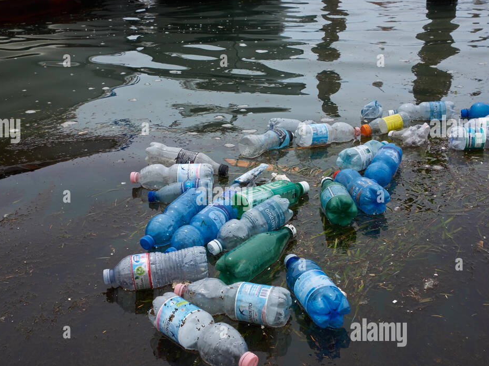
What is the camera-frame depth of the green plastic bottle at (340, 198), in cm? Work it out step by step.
Edges: (322, 179), (349, 223)
Physical size across the line of sight ~ 37.2 cm
Size in pixels = sqrt((349 - 322)**2 + (223 - 179)**2) = 52 px
Focal length ~ 430 px
Distance = focal length * physical size / size in pixels = 430 * 37.2 / 52 = 307.6 cm
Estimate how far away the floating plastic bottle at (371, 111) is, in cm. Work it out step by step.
Edges: (360, 111), (382, 111)
Physical size across the line of sight ~ 24.5 cm
Size in pixels = 382 - 360 = 22 px
Distance = focal length * physical size / size in pixels = 430 * 24.5 / 22 = 478.9 cm
